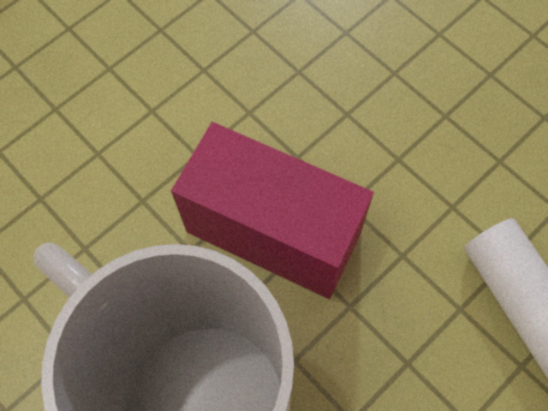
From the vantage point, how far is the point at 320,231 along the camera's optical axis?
10.42 inches

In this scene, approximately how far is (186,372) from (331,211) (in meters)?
0.093

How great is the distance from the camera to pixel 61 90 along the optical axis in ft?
1.136

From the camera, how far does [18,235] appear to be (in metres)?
0.317

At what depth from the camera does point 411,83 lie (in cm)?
34.5

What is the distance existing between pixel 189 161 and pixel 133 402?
102 mm

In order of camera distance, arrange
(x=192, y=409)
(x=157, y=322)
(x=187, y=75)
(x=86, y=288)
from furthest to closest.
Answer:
(x=187, y=75)
(x=192, y=409)
(x=157, y=322)
(x=86, y=288)

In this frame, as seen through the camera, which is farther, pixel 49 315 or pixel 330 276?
pixel 49 315

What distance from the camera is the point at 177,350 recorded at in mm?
293

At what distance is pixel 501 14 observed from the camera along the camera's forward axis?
0.360 meters

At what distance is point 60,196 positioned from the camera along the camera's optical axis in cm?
32.4

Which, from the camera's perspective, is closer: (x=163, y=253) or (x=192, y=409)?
(x=163, y=253)

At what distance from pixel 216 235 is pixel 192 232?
1.8 cm

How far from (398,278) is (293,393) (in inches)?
2.70

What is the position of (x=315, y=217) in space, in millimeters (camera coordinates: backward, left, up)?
(-267, -16, -5)

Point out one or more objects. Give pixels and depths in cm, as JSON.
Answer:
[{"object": "block", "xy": [271, 208], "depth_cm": 26.8}]

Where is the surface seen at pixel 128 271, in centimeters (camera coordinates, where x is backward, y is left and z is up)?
(-20.4, 4.3, -1.9)

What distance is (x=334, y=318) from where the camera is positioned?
0.989 ft
